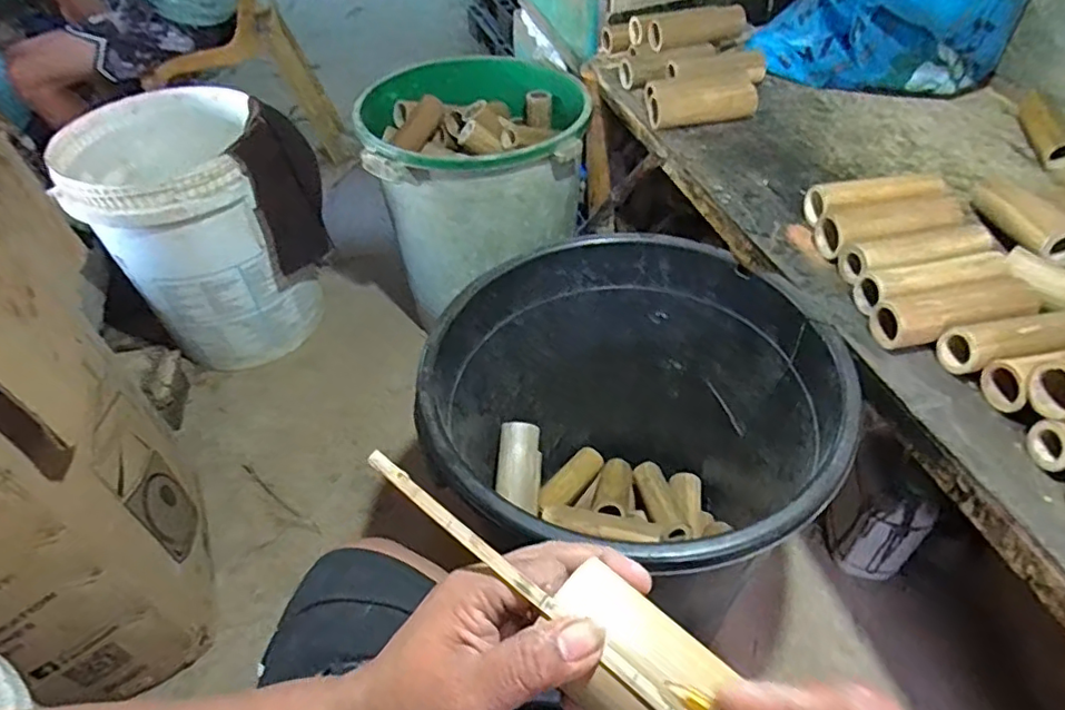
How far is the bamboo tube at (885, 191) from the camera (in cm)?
87.3
